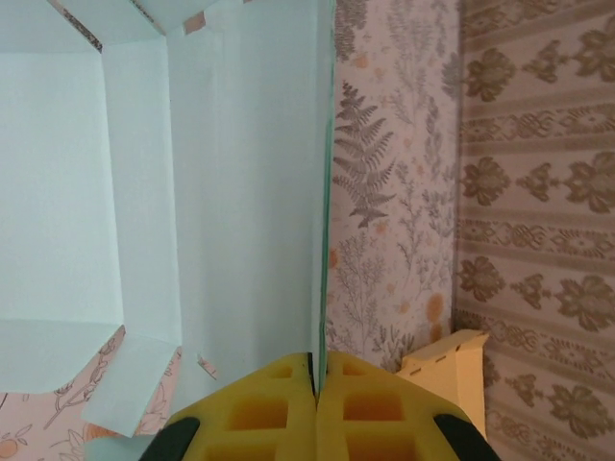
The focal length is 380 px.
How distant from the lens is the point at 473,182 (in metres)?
0.539

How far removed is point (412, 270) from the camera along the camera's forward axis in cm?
48.7

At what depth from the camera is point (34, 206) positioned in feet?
0.601

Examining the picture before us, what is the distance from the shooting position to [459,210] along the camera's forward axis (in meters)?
0.560

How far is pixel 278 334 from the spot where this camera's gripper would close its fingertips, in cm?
3.2

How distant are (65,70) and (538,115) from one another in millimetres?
492

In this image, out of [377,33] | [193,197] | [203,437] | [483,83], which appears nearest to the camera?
[203,437]

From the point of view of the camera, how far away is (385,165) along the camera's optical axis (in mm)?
436

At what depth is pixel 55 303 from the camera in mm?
193

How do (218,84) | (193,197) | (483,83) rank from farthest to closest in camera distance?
(483,83), (193,197), (218,84)

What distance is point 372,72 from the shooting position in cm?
40.7

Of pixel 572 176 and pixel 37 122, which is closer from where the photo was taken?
pixel 37 122

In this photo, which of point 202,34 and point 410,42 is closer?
point 202,34

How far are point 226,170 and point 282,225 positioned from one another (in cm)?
4.2

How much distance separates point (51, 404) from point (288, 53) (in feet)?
0.962

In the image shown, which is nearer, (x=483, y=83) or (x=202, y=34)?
(x=202, y=34)

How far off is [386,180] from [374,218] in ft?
0.158

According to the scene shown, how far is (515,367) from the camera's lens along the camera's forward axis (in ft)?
1.711

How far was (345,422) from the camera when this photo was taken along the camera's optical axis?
0.061 m

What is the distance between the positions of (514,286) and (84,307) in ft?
1.664

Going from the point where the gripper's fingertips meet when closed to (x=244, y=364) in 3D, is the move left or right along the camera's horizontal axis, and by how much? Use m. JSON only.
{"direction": "left", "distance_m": 0.026}

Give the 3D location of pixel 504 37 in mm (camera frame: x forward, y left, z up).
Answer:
(478, -251, 248)

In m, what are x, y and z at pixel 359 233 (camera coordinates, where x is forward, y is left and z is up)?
(0.424, -0.056, -0.004)

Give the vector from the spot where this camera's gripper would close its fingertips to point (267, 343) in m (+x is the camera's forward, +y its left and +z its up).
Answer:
(0.036, 0.016, -0.003)

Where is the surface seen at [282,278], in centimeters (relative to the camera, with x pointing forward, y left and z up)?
(12.2, 0.9, -1.5)

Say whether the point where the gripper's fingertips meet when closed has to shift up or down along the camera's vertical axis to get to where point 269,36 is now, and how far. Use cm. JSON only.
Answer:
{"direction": "up", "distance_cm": 9.6}

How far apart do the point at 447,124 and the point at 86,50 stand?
43.4cm
